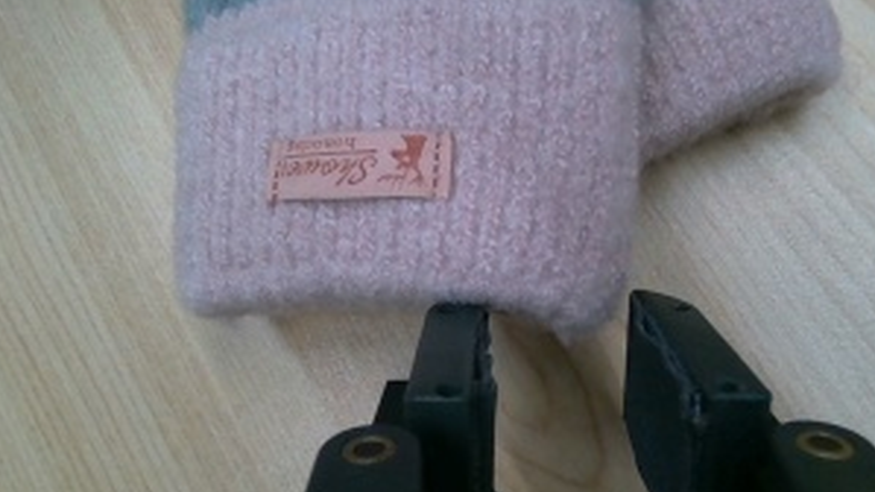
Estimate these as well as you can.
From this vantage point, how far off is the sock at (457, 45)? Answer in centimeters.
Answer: 10.8
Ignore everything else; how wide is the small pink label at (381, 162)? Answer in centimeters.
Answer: 1.1
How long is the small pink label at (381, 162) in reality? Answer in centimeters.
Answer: 3.1
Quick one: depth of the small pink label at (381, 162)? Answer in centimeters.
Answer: 10.6
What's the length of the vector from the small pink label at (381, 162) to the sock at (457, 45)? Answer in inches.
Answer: 0.9
